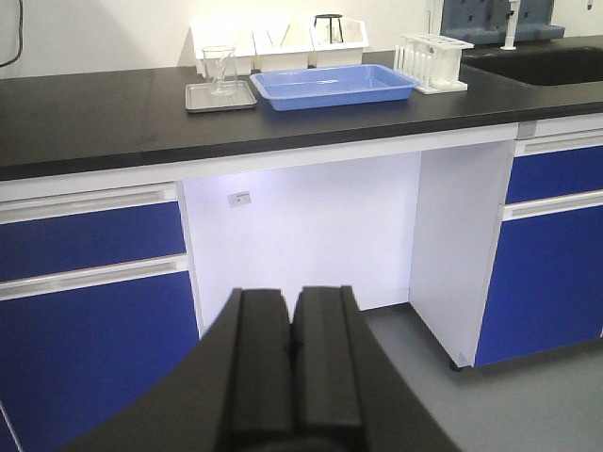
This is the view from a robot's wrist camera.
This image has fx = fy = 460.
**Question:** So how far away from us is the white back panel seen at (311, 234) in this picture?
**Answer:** The camera is 1.328 m from the white back panel seen at (311, 234).

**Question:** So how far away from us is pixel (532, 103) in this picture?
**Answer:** The camera is 0.907 m from pixel (532, 103).

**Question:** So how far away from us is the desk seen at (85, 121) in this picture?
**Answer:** The camera is 0.894 m from the desk seen at (85, 121).

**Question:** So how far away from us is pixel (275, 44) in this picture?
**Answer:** The camera is 1.297 m from pixel (275, 44).

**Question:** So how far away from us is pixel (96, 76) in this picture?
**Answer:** The camera is 1.285 m from pixel (96, 76).

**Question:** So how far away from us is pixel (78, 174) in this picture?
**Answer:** The camera is 0.740 m from pixel (78, 174).

